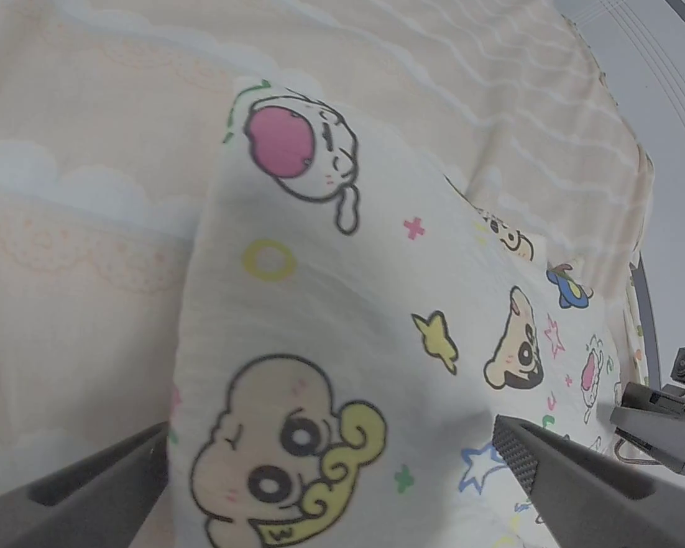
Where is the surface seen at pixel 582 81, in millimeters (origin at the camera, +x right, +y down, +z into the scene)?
(376, -299, 383)

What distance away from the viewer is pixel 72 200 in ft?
0.25

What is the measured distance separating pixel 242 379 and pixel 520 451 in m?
0.08

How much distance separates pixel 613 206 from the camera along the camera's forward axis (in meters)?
0.36

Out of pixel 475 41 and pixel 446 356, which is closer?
pixel 446 356

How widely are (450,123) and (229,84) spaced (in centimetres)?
15.7

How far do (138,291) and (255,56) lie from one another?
4.44 inches

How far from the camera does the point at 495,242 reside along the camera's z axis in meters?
0.13

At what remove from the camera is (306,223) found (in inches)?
3.22

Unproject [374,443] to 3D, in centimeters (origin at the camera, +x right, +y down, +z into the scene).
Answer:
(0.8, 4.3, 7.7)

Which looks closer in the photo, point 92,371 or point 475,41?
point 92,371

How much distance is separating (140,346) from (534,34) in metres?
0.66

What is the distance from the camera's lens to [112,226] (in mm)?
81

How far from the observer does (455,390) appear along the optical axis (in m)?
0.09

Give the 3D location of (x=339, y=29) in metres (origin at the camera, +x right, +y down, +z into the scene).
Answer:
(-0.002, -0.148, 0.166)

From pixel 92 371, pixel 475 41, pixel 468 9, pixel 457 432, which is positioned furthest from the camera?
pixel 468 9

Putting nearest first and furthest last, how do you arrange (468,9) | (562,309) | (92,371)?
(92,371), (562,309), (468,9)

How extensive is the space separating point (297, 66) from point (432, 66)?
13.7 cm

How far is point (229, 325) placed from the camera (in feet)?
0.22

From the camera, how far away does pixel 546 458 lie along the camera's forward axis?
6.5cm

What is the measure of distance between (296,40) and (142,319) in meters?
0.15

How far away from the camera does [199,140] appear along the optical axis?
4.03 inches

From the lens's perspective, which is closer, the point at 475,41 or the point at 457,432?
the point at 457,432
